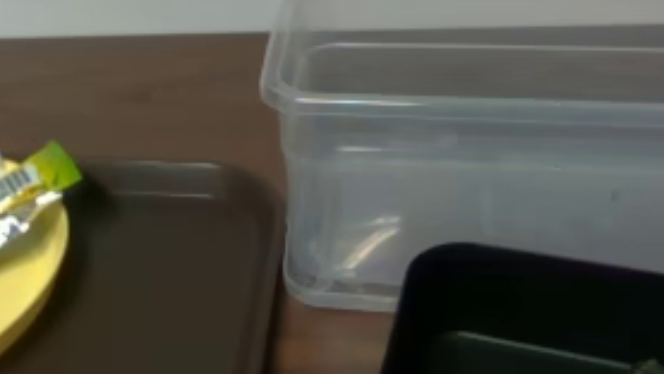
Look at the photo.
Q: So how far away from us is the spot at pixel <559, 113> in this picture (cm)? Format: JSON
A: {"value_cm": 29.8}
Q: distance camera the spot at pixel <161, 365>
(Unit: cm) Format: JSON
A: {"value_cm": 32.0}
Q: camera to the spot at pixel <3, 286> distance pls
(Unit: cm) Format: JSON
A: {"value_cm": 34.5}
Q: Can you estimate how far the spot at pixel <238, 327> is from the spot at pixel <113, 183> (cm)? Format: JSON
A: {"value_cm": 13.1}
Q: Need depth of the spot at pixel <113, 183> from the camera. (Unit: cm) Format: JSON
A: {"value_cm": 42.2}
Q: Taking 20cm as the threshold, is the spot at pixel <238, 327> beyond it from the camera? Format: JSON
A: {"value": true}
